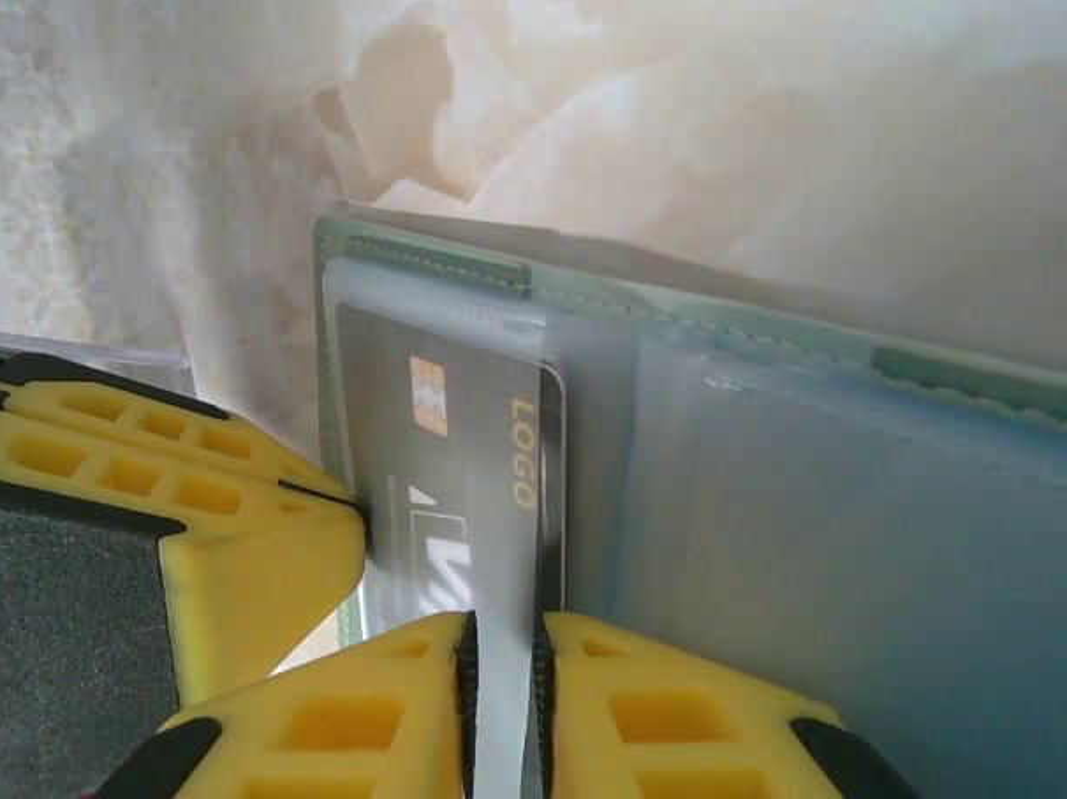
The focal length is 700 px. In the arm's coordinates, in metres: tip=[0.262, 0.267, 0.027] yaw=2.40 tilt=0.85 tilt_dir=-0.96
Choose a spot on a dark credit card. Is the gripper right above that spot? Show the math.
Dark credit card: at (451, 465)
Going straight down, the gripper lands at: (546, 623)
Offset right in the picture ≈ -0.020 m
Offset up in the picture ≈ 0.018 m
Picture right, in the arm's axes = (cos(yaw), sin(yaw)) = (cos(2.40), sin(2.40)) = (-0.737, 0.675)
Picture up, in the arm's axes = (-sin(yaw), cos(yaw)) = (-0.675, -0.737)
Move = offset right × picture right + offset up × picture up = -0.020 × (-0.737, 0.675) + 0.018 × (-0.675, -0.737) = (0.003, -0.027) m
Goal = tip + move = (0.262, 0.267) + (0.003, -0.027) = (0.265, 0.240) m
Distance to move = √(0.003² + (-0.027)²) = 0.027 m
Lined up (within 0.02 m)? 0.027 ≥ 0.02, so no
